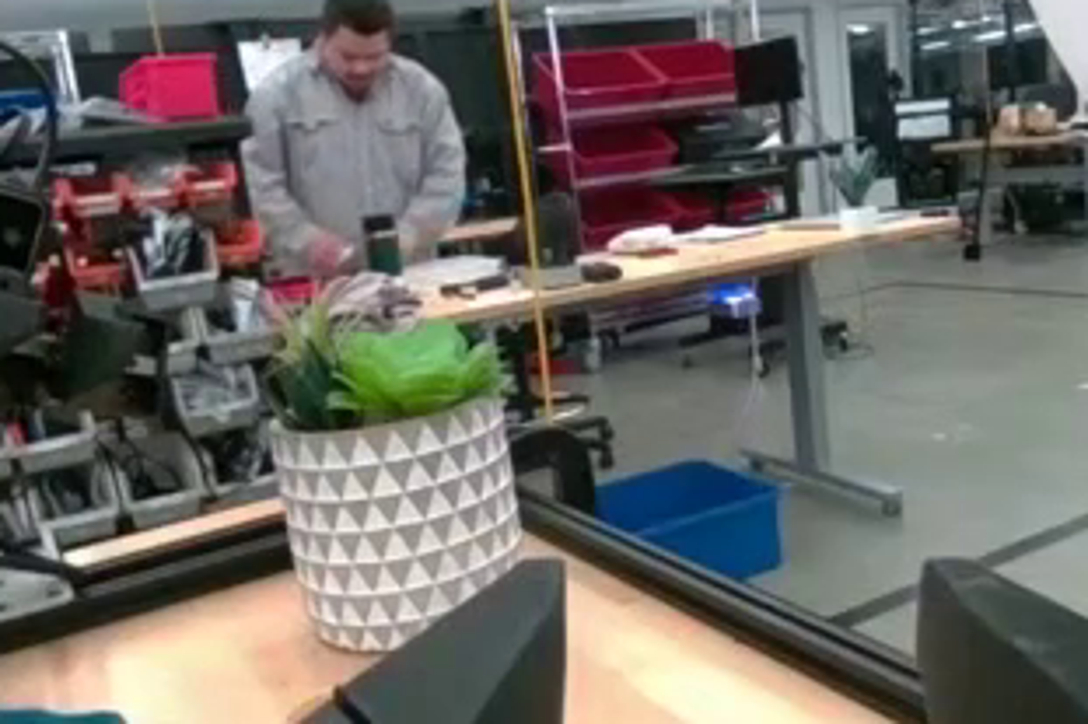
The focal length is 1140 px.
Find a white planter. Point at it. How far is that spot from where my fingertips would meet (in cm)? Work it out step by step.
Where the fingertips would meet: at (738, 602), depth ≈ 10.9 cm
White planter: at (400, 487), depth ≈ 58.7 cm
Forward = object depth - fingertip depth = 58.7 - 10.9 = 47.8 cm
Right of the fingertips ≈ -12.8 cm
Down from the fingertips ≈ 2.2 cm
Straight-line distance = sqrt(forward^2 + right^2 + down^2) = sqrt(47.8^2 + (-12.8)^2 + 2.2^2) = 49.5 cm
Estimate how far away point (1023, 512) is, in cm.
287.6
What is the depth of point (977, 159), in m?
5.495
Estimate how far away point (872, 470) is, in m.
3.323
